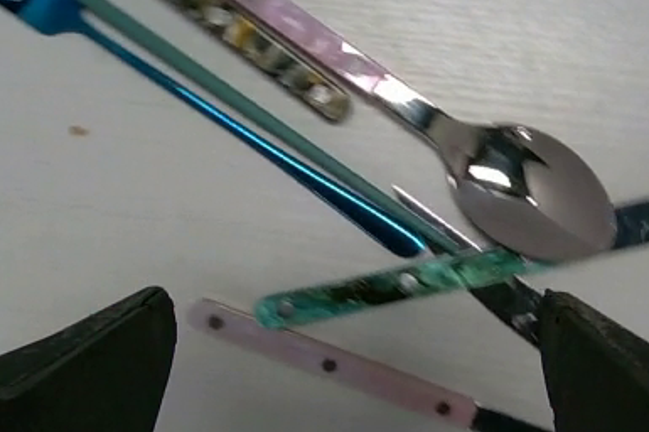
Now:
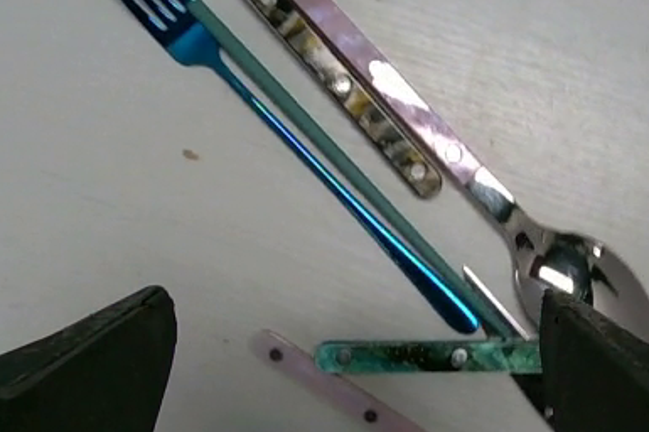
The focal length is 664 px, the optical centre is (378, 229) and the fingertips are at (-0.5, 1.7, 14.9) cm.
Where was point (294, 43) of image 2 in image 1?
out of view
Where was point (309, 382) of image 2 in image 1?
[256, 343]
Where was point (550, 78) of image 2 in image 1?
out of view
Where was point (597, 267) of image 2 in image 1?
[528, 149]
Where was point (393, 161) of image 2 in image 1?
[292, 88]
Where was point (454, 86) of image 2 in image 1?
out of view
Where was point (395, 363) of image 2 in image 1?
[341, 304]
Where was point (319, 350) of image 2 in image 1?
[258, 307]
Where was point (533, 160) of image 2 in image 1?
[444, 55]
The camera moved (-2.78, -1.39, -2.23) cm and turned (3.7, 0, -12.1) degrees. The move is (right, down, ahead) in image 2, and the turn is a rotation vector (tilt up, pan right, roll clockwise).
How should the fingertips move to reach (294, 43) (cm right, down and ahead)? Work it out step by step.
In image 1: out of view, so can't triangulate
Estimated depth ≈ 26.6 cm
Right of the camera = (x - centre x) × depth / focal length = (294 - 378) × 26.6 / 664 = -3.4 cm
Down from the camera = (y - centre y) × depth / focal length = (43 - 229) × 26.6 / 664 = -7.5 cm
Offset = (right, down, depth) - fingertips = (-3.4, -7.5, 26.6) - (-0.5, 1.7, 14.9) = (-2.9, -9.2, 11.7) cm
Would closing now pinch that exact spot? no
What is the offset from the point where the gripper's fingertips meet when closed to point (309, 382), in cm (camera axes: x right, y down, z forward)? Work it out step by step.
In image 1: (256, 343)
Lens distortion: small
Corrected for the turn = (256, 343) rotated by (-3.7, 0, 12.1) degrees = (229, 359)
Parallax in x = 229 - 309 = -80 px
Pixels from centre = 229 - 378 = -149 px
Depth = (focal length × move right - pixels from centre × move ahead) / parallax = (664 × (-2.78) - (-149) × (-2.23)) / (-80) = (-1845.92 - 332.27) / (-80) = -2178.19 / (-80) = 27.2 cm
Right of the camera = (x - centre x) × depth / focal length = (309 - 378) × 27.2 / 664 = -2.8 cm
Down from the camera = (y - centre y) × depth / focal length = (382 - 229) × 27.2 / 664 = 6.3 cm
Offset = (right, down, depth) - fingertips = (-2.8, 6.3, 27.2) - (-0.5, 1.7, 14.9) = (-2.3, 4.6, 12.3) cm
Would closing now pinch that exact spot? no
